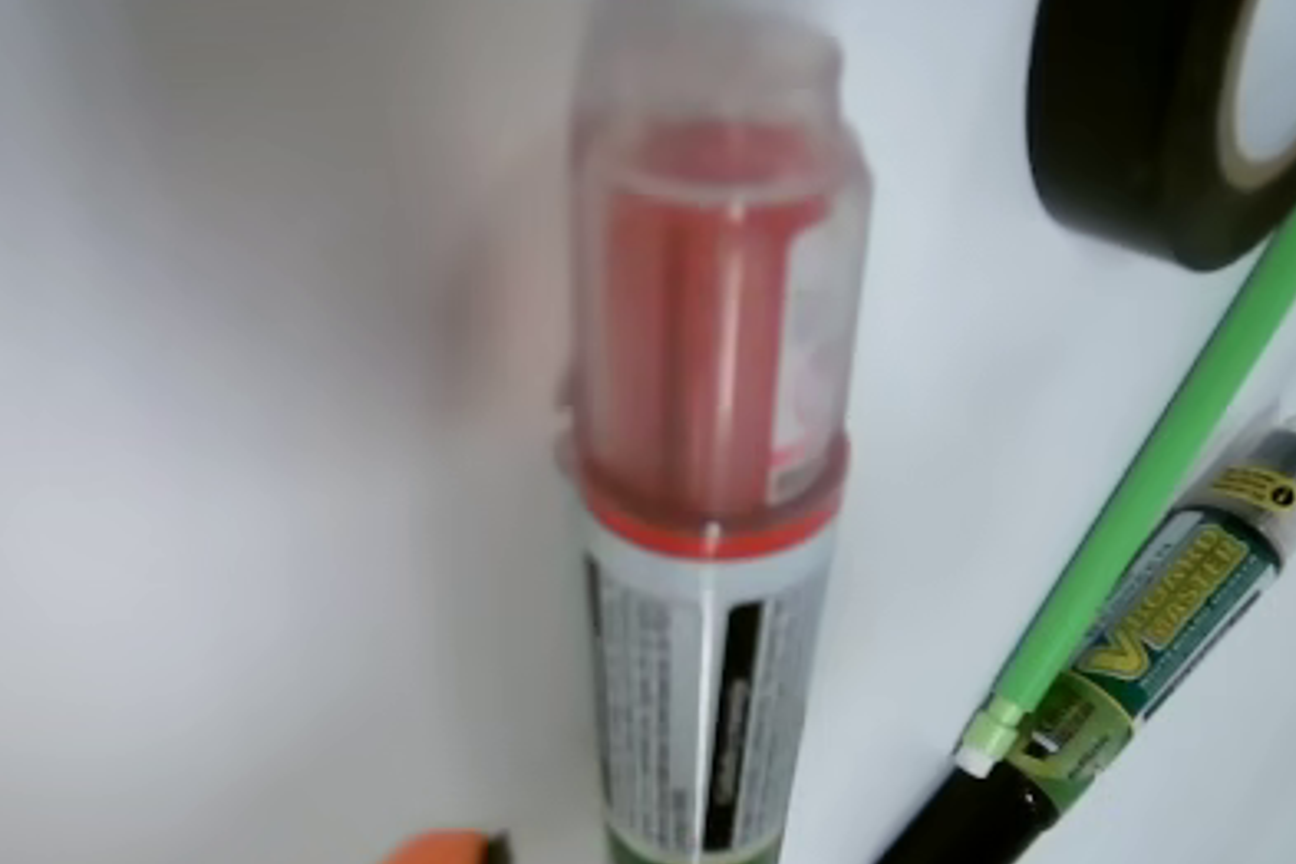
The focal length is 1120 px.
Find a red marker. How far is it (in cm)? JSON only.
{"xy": [720, 192], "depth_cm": 7.2}
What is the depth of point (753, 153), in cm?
7.6
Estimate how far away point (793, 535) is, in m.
0.087
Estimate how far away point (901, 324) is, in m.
0.125
